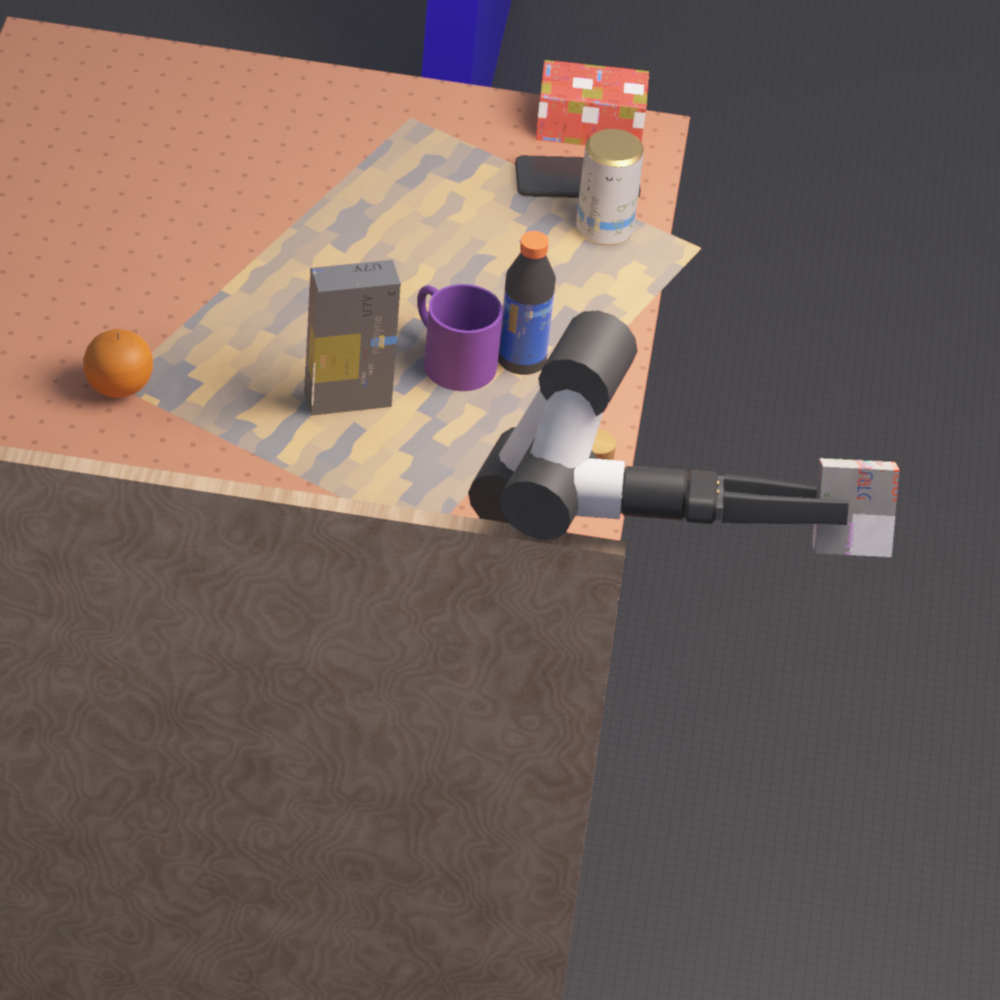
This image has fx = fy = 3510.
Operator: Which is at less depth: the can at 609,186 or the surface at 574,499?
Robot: The surface at 574,499
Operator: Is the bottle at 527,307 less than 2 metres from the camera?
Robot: No
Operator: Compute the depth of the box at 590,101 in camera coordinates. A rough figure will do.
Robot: 4.1 metres
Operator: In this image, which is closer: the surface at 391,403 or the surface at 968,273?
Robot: The surface at 391,403
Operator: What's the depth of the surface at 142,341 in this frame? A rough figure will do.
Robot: 3.7 metres
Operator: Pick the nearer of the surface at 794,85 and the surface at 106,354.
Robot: The surface at 106,354
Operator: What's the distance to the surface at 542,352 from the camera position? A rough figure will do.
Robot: 3.8 metres
